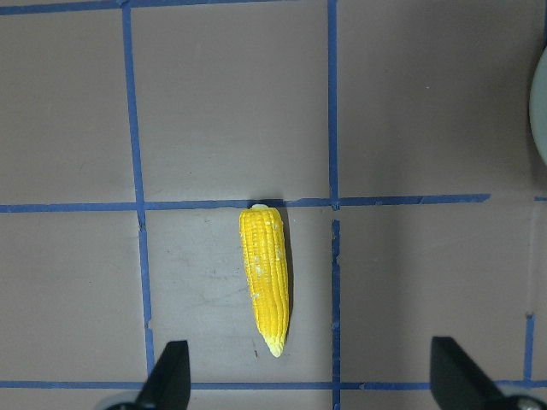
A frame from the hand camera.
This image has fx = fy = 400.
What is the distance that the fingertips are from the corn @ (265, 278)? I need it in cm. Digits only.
29.3
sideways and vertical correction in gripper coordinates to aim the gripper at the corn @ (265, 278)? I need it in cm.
2.7 to the left; 5.7 down
